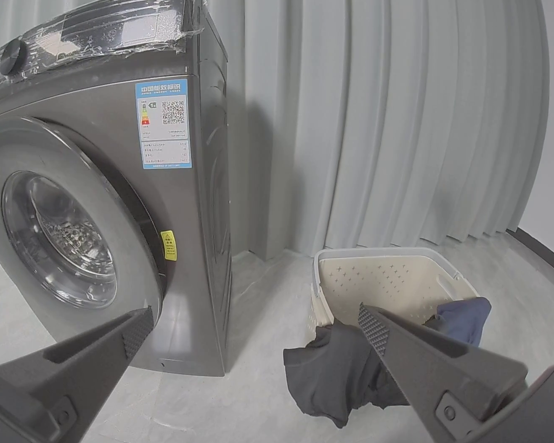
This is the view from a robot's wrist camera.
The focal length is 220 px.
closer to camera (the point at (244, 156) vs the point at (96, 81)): the point at (96, 81)
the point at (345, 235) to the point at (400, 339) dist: 101.2 centimeters
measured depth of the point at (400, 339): 7.5 centimeters
